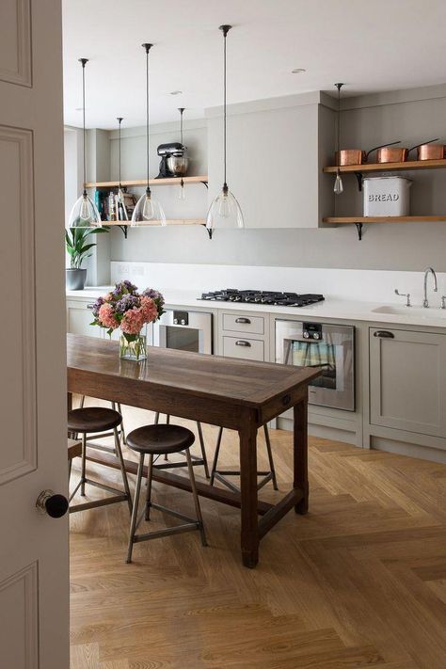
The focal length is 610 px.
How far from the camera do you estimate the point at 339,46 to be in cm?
364

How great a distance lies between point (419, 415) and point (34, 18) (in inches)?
146

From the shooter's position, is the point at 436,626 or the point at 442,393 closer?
the point at 436,626

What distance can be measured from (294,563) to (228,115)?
369cm

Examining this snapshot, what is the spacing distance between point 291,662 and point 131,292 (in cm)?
213

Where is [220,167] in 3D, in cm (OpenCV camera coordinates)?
(-2, -143, 527)

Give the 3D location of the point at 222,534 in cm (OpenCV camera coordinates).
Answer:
(0, 105, 321)

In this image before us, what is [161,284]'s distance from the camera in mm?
6289

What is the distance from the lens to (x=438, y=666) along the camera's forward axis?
221cm

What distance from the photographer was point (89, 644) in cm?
234

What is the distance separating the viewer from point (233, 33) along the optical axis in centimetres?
341

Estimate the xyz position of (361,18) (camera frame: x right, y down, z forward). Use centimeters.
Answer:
(72, -165, 319)

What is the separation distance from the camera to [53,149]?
1.27 meters

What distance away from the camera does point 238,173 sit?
515 cm

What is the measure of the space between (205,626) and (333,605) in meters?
0.55

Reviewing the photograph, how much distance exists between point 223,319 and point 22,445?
3766mm

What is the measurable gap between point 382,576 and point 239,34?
2929 millimetres

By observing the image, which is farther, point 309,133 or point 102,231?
point 102,231

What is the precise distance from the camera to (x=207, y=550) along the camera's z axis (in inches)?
120

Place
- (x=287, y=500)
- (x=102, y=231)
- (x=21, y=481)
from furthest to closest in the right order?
(x=102, y=231) > (x=287, y=500) > (x=21, y=481)

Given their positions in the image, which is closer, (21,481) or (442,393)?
(21,481)

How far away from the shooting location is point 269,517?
310cm

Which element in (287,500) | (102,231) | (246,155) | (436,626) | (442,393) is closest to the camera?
(436,626)
